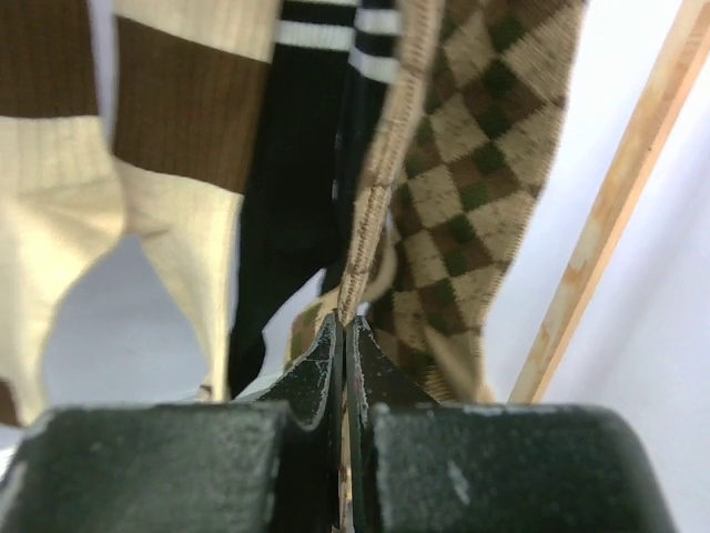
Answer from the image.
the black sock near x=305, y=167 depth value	22.4 centimeters
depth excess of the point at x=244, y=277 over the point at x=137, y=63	5.1 centimeters
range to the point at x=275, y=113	20.9 centimeters
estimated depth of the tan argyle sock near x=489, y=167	15.2 centimeters
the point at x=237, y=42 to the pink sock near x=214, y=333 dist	Not visible
